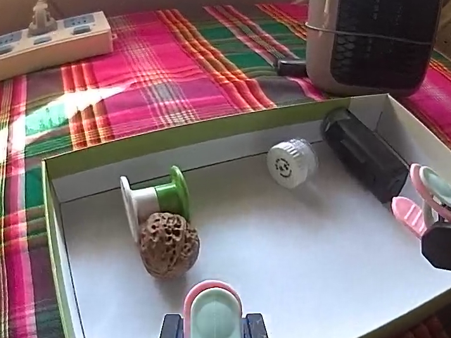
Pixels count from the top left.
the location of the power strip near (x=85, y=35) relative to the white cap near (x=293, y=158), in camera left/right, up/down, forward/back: 17.0 cm to the left, 15.0 cm up and 12.2 cm forward
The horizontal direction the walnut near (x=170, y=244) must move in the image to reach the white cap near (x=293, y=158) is right.
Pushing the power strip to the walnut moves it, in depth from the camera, closer
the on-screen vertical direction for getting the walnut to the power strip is up
